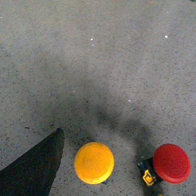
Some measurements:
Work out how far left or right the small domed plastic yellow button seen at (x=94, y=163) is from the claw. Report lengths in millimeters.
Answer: Estimate: 27mm left.
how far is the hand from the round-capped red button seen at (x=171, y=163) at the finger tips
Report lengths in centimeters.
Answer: 8.3cm from the fingertips.
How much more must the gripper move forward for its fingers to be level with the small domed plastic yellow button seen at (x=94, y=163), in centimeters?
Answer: About 2.2cm along the axis.
